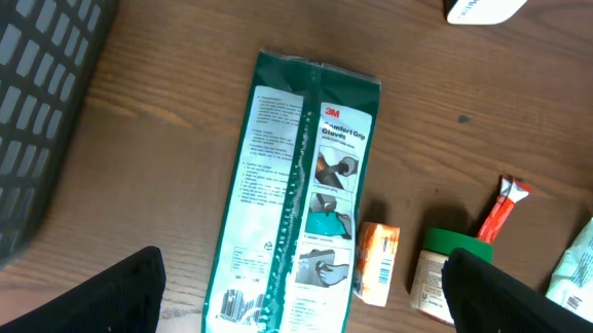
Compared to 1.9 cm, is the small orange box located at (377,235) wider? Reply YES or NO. YES
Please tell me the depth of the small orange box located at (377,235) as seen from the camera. 32.2 cm
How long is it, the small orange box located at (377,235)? 7.4 cm
